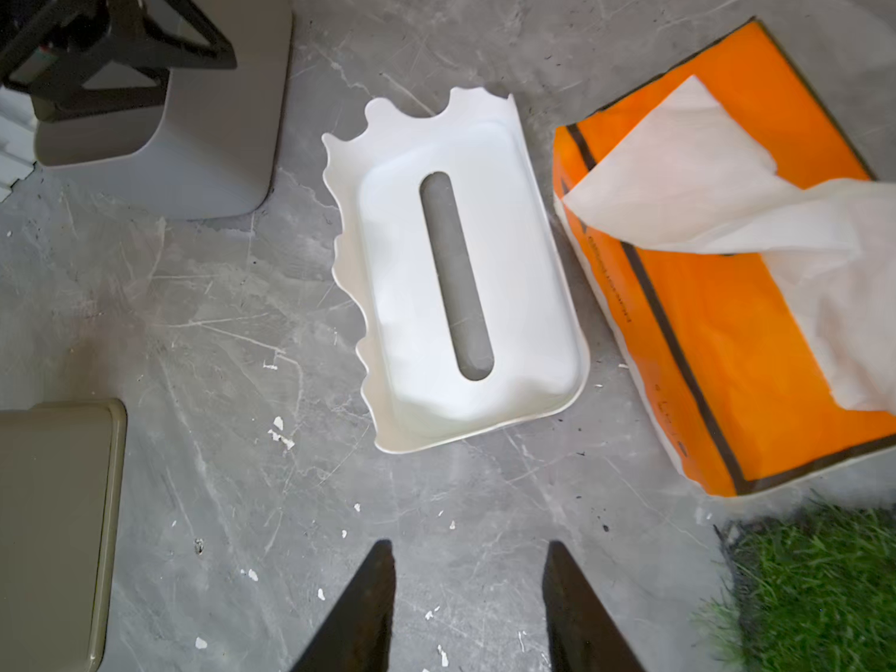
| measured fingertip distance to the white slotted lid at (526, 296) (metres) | 0.175 |
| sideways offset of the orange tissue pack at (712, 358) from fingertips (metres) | right 0.090 |
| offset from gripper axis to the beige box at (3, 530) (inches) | left 12.4; down 5.8 |
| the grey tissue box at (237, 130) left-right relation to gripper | left |
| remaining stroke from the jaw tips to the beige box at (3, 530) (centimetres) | 12.3 |
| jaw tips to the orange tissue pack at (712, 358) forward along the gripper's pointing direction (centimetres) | 6.5 |
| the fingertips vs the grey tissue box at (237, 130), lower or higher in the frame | lower |
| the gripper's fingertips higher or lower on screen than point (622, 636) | higher |
